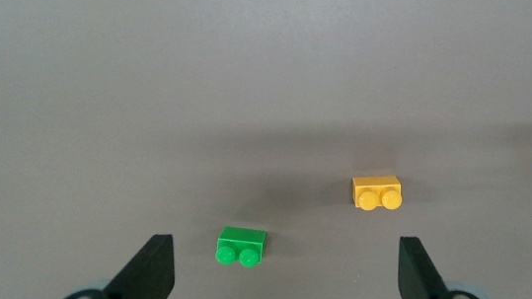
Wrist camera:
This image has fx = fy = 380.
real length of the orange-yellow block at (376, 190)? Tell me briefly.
Looks like 6.7 cm.
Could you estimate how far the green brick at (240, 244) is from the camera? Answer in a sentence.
The camera is 52.8 cm from the green brick at (240, 244).
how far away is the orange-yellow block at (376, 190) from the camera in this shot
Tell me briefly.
Close to 51.8 cm.
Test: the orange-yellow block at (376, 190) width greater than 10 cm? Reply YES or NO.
NO
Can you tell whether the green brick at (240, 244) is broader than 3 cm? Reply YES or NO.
YES
